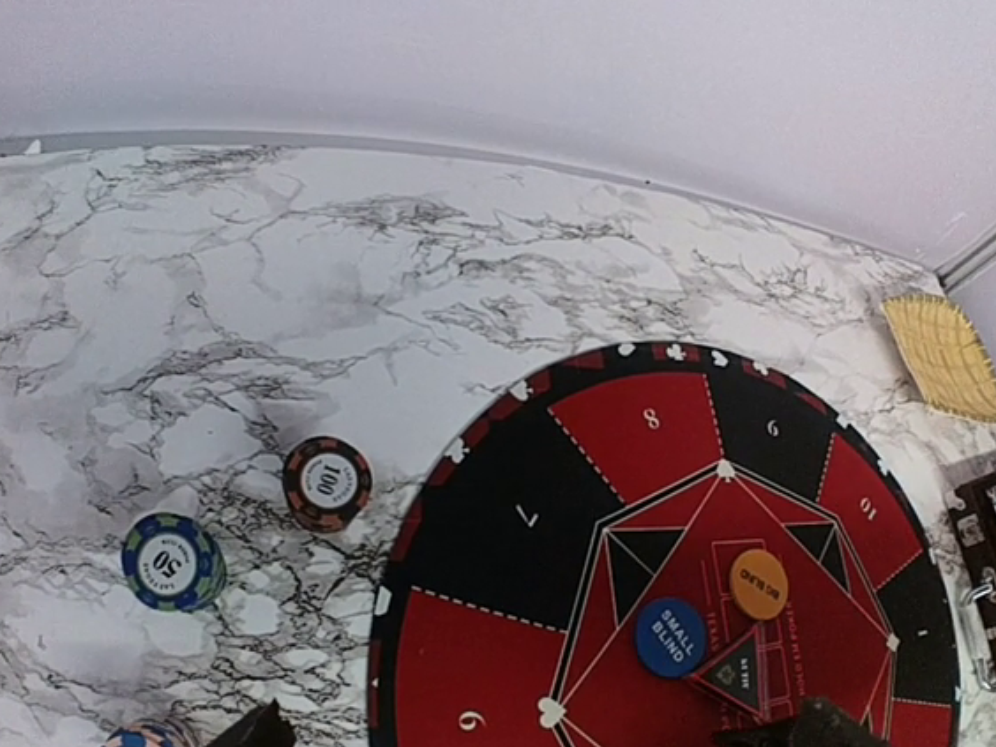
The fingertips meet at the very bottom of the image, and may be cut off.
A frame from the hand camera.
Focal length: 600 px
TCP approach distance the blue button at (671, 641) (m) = 0.188
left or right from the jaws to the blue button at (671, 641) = right
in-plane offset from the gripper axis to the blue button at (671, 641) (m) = 0.078 right, then 0.161 down
